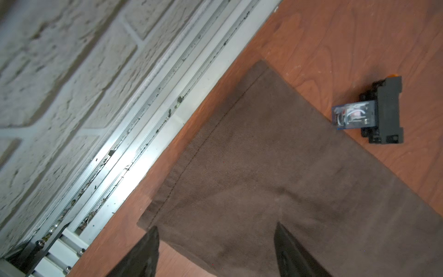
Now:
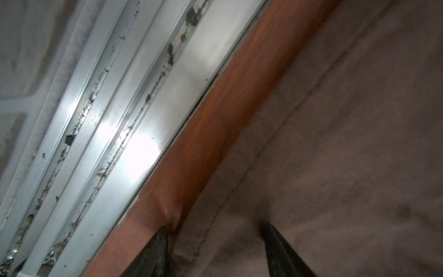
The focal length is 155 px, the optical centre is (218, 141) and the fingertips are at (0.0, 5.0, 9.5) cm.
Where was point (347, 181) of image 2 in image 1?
[246, 168]
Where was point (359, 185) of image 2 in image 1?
[252, 172]
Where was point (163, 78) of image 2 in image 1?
[165, 122]
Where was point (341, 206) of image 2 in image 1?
[244, 182]
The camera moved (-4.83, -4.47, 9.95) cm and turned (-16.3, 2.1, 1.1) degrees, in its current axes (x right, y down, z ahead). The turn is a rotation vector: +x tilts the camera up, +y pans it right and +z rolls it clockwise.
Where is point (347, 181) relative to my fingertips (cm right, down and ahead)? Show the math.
Same point in image 1: (246, 168)
Lens distortion: small
Without the rotation = (246, 168) rotated by (16.3, -2.1, -1.1) degrees = (240, 123)
Shift in x = 240 - 347 = -107 px
Pixels from centre = 240 - 218 = 22 px
Depth = (focal length * move right - pixels from centre * move ahead) / shift = (155 * (-4.83) - 22 * 9.95) / (-107) = (-748.65 - 218.9) / (-107) = -967.55 / (-107) = 9.0 cm
Right of the camera = (x - centre x) * depth / focal length = (347 - 218) * 9.0 / 155 = 7.5 cm
Down from the camera = (y - centre y) * depth / focal length = (181 - 141) * 9.0 / 155 = 2.3 cm
From the fingertips = (right, down, depth) - fingertips = (7.5, 2.3, 9.0) - (0.0, 5.0, 9.5) = (7.5, -2.7, -0.5) cm
Between the fingers? no
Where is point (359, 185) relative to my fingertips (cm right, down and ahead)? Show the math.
Same point in image 1: (252, 172)
Lens distortion: small
Without the rotation = (252, 172) rotated by (16.3, -2.1, -1.1) degrees = (246, 127)
Shift in x = 246 - 359 = -113 px
Pixels from centre = 246 - 218 = 28 px
Depth = (focal length * move right - pixels from centre * move ahead) / shift = (155 * (-4.83) - 28 * 9.95) / (-113) = (-748.65 - 278.6) / (-113) = -1027.25 / (-113) = 9.1 cm
Right of the camera ~ 8.3 cm
Down from the camera ~ 2.4 cm
From the fingertips = (right, down, depth) - fingertips = (8.3, 2.4, 9.1) - (0.0, 5.0, 9.5) = (8.3, -2.6, -0.4) cm
Between the fingers? no
